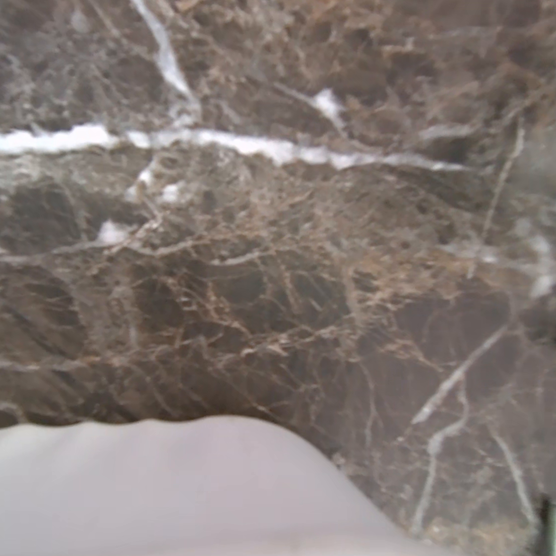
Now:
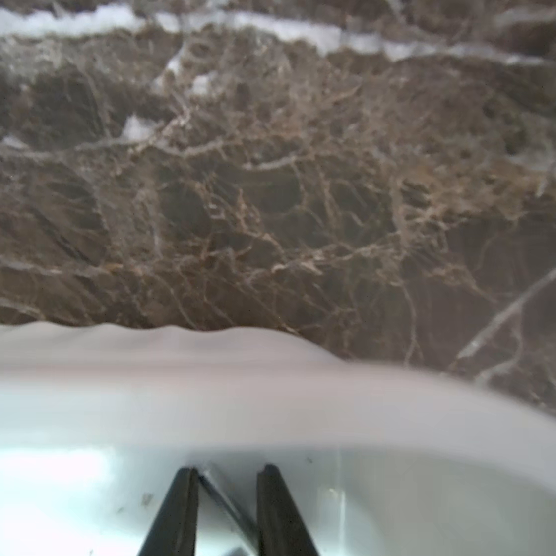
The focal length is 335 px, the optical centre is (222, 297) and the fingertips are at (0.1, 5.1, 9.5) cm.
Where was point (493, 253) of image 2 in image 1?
[436, 328]
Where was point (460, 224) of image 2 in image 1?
[405, 305]
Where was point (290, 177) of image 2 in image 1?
[255, 271]
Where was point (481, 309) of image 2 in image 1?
[429, 378]
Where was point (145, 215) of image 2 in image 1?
[121, 310]
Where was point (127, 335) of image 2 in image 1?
[108, 436]
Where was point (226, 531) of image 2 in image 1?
out of view
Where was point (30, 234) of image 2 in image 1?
[8, 333]
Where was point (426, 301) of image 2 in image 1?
[381, 374]
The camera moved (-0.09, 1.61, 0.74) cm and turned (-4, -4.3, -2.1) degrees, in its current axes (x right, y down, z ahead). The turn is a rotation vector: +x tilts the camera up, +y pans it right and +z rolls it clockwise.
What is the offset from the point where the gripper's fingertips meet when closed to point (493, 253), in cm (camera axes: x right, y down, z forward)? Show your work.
In image 1: (436, 328)
Lens distortion: small, but non-square pixels can throw off triangulation
Estimated depth: about 9.4 cm
Right of the camera = (x - centre x) * depth / focal length = (493 - 222) * 9.4 / 335 = 7.6 cm
Down from the camera = (y - centre y) * depth / focal length = (253 - 297) * 9.4 / 335 = -1.2 cm
From the fingertips = (right, down, depth) - fingertips = (7.6, -1.2, 9.4) - (0.1, 5.1, 9.5) = (7.5, -6.3, -0.1) cm
Between the fingers? no
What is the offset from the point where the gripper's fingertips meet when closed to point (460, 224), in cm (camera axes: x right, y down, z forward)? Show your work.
In image 1: (405, 305)
Lens distortion: small, but non-square pixels can throw off triangulation
Estimated depth: about 9.3 cm
Right of the camera = (x - centre x) * depth / focal length = (460 - 222) * 9.3 / 335 = 6.6 cm
Down from the camera = (y - centre y) * depth / focal length = (224 - 297) * 9.3 / 335 = -2.0 cm
From the fingertips = (right, down, depth) - fingertips = (6.6, -2.0, 9.3) - (0.1, 5.1, 9.5) = (6.5, -7.1, -0.2) cm
Between the fingers? no
